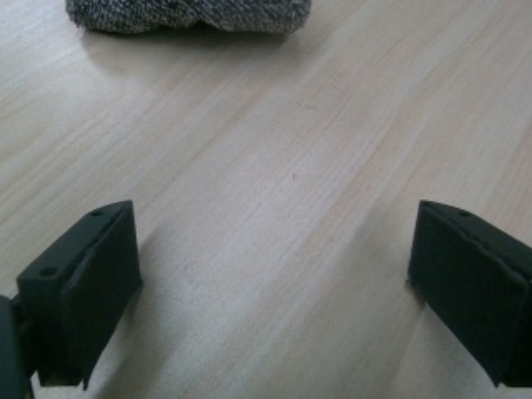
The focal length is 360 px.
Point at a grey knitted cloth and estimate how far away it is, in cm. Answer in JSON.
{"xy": [112, 15], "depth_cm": 14.0}
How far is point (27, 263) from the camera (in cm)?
10.6
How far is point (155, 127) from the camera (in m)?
0.131
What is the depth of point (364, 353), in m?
0.096
